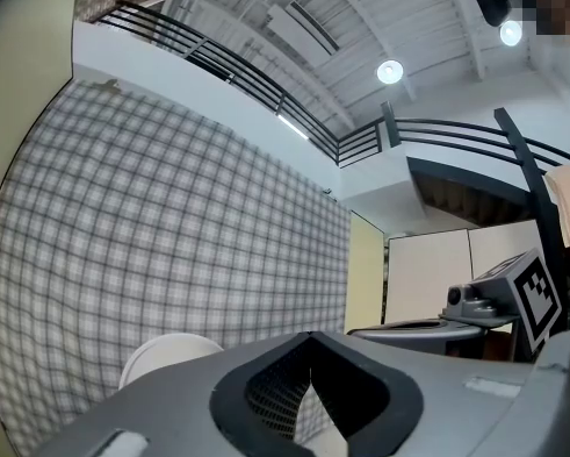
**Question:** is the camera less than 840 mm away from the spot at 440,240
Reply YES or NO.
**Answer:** NO

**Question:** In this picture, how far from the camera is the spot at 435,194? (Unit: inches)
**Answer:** approx. 72.9 in

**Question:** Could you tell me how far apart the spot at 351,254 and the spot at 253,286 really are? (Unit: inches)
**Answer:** approx. 31.7 in

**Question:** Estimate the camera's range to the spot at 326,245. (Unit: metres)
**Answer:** approx. 1.065 m

